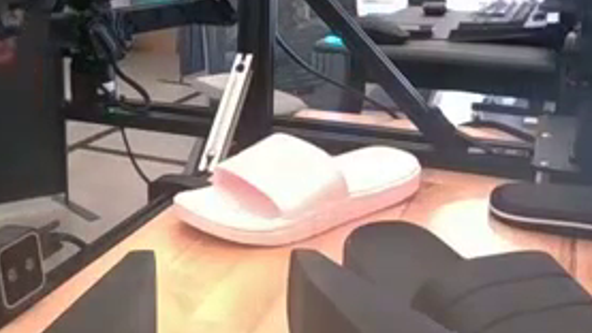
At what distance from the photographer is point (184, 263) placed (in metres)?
0.53

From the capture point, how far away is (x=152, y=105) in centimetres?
90.8

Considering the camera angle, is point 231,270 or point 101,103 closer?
point 231,270

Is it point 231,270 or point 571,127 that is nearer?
point 231,270

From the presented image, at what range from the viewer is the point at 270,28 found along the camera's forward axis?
0.79 metres

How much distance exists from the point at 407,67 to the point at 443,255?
2.057 feet

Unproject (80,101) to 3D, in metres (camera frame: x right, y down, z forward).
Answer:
(-0.290, -0.088, 0.899)

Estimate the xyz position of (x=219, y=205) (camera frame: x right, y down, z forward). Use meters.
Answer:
(-0.067, 0.034, 0.590)

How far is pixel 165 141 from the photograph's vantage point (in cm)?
90.0

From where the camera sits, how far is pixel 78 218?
261.3cm

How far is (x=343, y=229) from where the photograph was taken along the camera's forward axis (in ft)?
2.00

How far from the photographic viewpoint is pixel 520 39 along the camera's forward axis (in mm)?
1107

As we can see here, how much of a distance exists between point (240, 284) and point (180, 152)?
41.6 centimetres

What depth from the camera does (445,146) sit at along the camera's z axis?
30.32 inches

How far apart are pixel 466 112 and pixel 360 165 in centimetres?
33.8

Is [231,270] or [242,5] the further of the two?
[242,5]

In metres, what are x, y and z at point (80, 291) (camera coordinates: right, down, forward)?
(-0.155, 0.090, 0.481)

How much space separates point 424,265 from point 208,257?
164 mm

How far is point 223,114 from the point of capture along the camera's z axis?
2.544ft

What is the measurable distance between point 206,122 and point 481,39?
497 mm

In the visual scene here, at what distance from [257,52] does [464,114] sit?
30.5 cm
